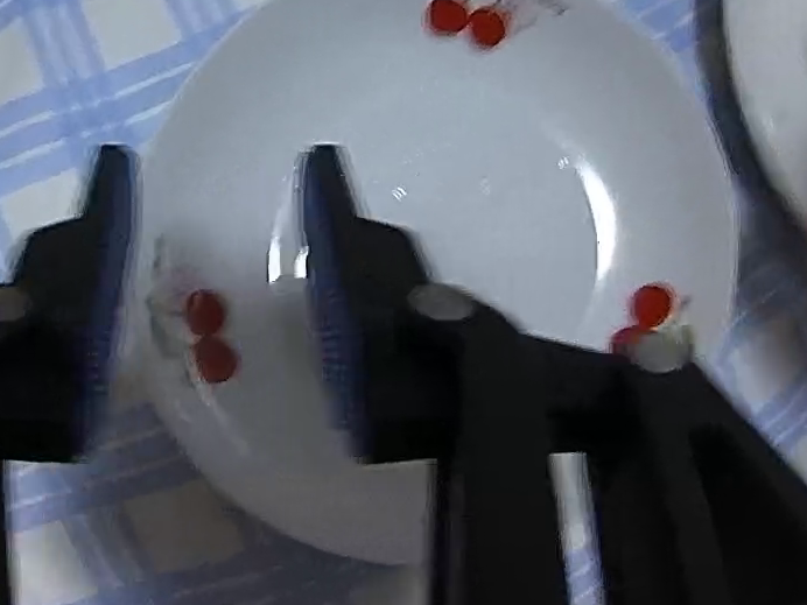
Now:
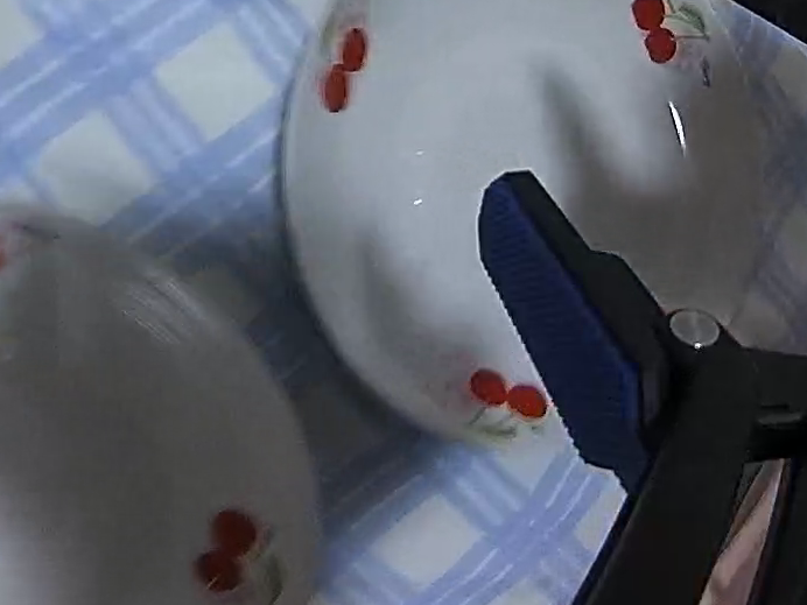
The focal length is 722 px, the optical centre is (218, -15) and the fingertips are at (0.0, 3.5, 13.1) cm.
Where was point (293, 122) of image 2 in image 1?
out of view
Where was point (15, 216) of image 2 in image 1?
out of view
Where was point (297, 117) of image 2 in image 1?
out of view
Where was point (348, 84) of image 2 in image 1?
out of view
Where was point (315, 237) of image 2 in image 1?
[740, 51]
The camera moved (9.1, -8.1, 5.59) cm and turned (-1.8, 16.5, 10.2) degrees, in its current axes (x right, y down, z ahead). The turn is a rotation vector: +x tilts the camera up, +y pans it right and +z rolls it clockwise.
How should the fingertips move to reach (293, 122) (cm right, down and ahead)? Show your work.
In image 1: out of view, so can't triangulate
Depth by eye ~ 19.9 cm
Right of the camera = (x - centre x) * depth / focal length = (293 - 218) * 19.9 / 722 = 2.1 cm
Down from the camera = (y - centre y) * depth / focal length = (122 - (-15)) * 19.9 / 722 = 3.8 cm
Offset = (right, down, depth) - fingertips = (2.1, 3.8, 19.9) - (0.0, 3.5, 13.1) = (2.1, 0.3, 6.8) cm
Between the fingers? no
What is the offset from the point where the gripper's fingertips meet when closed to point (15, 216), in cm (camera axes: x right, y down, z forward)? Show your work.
In image 1: out of view, so can't triangulate
Depth by eye ~ 17.6 cm
Right of the camera ~ -5.3 cm
Down from the camera ~ 6.0 cm
Offset = (right, down, depth) - fingertips = (-5.3, 6.0, 17.6) - (0.0, 3.5, 13.1) = (-5.3, 2.5, 4.5) cm
Between the fingers? no
